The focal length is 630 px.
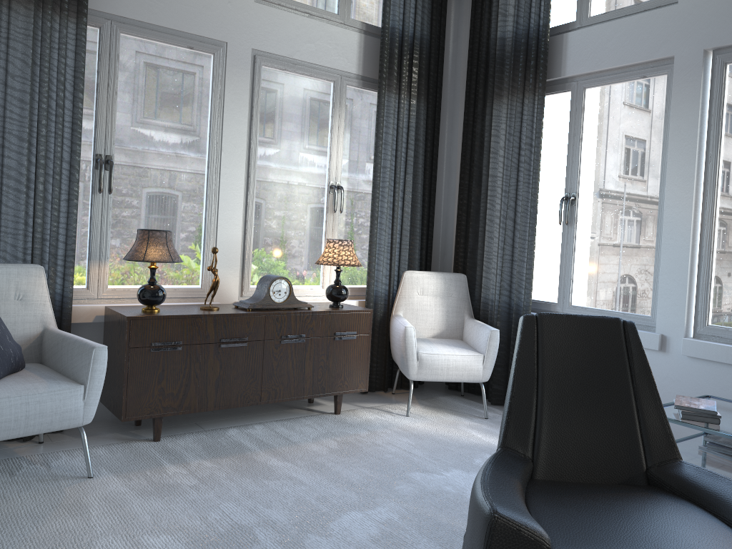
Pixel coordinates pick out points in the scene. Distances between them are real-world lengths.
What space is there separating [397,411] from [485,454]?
2.57 ft

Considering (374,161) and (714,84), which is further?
(374,161)

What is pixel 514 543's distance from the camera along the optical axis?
1388 millimetres

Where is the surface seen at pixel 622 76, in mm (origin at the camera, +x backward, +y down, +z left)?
(-3621, -989, -1469)

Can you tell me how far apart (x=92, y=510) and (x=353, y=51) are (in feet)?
9.94

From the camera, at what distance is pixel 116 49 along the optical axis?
3.24 m

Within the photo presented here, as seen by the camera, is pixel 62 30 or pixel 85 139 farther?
pixel 85 139

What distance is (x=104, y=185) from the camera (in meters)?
3.24

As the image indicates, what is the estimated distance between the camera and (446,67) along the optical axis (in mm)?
4607

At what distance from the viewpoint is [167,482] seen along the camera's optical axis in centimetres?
253

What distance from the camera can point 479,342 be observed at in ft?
12.6

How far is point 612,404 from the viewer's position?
6.43 feet

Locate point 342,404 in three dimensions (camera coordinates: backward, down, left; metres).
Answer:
(-3.88, 0.95, 0.15)

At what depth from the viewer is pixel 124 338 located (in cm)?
289

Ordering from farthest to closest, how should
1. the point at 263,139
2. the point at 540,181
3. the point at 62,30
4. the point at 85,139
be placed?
the point at 540,181 → the point at 263,139 → the point at 85,139 → the point at 62,30

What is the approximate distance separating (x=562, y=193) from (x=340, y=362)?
5.68 feet

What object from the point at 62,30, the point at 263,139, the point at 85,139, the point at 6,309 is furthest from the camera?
the point at 263,139

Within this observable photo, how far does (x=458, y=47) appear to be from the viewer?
4657 mm

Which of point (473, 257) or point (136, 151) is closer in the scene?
point (136, 151)

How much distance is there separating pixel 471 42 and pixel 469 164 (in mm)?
866

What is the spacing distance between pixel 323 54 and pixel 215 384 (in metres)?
2.13

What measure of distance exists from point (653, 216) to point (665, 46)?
0.91 meters

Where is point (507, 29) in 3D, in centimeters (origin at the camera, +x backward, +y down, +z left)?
(-413, -143, -93)
